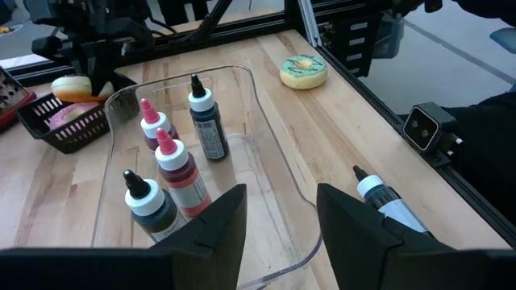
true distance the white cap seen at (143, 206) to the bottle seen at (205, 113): 0.130 metres
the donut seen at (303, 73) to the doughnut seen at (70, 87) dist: 0.358 metres
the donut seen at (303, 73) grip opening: 0.079 metres
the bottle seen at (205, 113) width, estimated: 0.031 metres
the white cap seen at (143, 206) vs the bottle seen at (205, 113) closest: The white cap
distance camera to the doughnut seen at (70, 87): 0.381 metres
